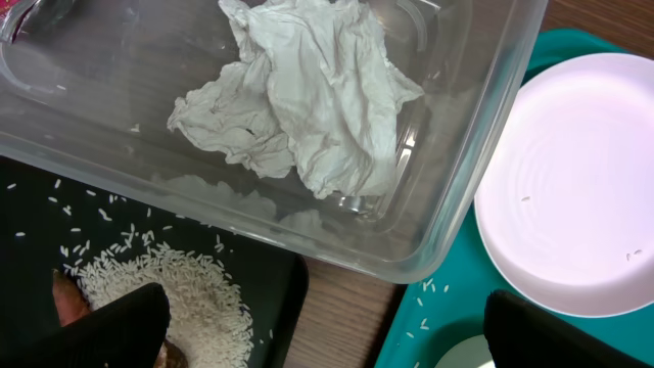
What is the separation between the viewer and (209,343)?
0.814 feet

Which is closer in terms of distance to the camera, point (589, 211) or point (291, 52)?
point (291, 52)

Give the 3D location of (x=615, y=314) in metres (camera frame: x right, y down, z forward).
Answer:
(0.213, 0.095, 0.243)

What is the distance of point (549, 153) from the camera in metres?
0.25

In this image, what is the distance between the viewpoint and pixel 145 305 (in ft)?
0.28

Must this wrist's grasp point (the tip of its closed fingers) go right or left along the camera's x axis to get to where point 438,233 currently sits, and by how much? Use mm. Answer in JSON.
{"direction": "right", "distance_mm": 51}

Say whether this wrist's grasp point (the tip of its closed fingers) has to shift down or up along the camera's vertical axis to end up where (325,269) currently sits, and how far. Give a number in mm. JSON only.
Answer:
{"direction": "down", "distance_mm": 30}

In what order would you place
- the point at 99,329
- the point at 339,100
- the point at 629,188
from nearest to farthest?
the point at 99,329, the point at 339,100, the point at 629,188

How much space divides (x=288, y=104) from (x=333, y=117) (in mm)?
30

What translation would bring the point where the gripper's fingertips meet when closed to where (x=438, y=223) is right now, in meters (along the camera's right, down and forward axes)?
(0.051, -0.017, 0.055)

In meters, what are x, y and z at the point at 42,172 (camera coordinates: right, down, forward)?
(-0.204, -0.010, 0.234)

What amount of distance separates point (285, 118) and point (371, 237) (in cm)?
10.8

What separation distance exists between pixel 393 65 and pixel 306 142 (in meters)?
0.08

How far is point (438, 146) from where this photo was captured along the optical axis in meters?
0.25

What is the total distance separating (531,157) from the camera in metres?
0.25

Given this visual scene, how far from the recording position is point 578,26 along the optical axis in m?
0.24

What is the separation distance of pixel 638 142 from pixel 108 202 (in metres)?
0.40

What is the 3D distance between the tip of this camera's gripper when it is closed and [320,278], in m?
0.16

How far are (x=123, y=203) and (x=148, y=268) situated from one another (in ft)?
0.17

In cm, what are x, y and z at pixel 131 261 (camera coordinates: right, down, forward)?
(-14.4, 5.5, 24.1)

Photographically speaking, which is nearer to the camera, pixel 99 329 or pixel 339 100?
pixel 99 329

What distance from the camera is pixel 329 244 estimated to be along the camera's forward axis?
0.815 feet

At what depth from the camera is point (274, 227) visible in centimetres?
23.2

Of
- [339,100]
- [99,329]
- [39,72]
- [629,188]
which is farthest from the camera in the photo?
[629,188]

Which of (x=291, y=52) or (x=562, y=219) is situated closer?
(x=291, y=52)

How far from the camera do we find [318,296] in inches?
10.02

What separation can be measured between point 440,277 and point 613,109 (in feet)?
0.60
